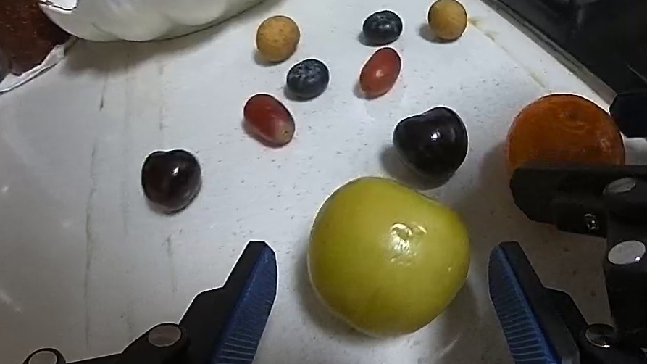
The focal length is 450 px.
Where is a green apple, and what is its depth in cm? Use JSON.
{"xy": [388, 254], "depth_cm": 11.4}
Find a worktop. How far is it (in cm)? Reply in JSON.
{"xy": [24, 257], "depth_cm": 17.8}
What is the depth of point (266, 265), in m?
0.10
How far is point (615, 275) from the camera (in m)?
0.07
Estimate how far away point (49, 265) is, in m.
0.17
